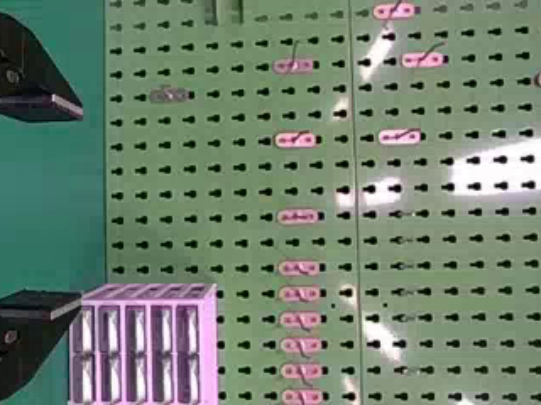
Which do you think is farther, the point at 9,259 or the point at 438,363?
the point at 438,363

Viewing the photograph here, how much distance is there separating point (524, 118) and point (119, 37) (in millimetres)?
809

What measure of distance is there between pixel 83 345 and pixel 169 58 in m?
0.552

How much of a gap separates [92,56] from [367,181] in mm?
574

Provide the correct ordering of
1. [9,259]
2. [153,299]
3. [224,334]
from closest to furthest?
[9,259] < [153,299] < [224,334]

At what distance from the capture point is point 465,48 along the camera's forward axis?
73.7 cm

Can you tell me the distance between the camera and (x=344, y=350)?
70.9cm

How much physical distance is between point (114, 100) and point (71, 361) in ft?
1.632

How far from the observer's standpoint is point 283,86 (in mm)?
724

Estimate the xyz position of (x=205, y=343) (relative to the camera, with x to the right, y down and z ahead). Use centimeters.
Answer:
(-10.8, 23.3, 59.2)

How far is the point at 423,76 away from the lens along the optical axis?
2.404 feet

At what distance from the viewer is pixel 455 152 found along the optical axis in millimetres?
729

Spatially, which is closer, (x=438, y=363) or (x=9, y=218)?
(x=9, y=218)

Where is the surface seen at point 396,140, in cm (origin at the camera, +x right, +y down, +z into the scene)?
(24.0, -11.9, 72.6)

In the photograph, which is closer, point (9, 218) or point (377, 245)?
point (9, 218)

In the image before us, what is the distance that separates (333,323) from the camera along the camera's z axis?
2.335 ft

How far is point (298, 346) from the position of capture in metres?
0.710

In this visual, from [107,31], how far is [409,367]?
89.3 cm

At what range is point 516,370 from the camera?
71.8 centimetres

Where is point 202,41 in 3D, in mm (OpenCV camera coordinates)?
(-138, -324, 723)

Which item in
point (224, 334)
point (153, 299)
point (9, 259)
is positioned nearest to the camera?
point (9, 259)

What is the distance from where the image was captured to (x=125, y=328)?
0.548 metres

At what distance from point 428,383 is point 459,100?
0.545 m
